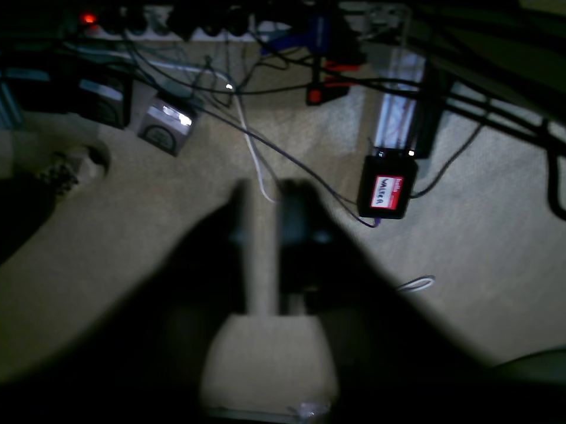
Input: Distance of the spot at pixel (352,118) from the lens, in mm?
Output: 664
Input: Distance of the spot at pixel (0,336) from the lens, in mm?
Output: 1138
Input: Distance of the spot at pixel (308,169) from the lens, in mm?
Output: 735
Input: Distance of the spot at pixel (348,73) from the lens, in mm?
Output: 571
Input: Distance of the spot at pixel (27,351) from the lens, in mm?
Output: 1171
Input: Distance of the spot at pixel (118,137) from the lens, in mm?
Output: 721
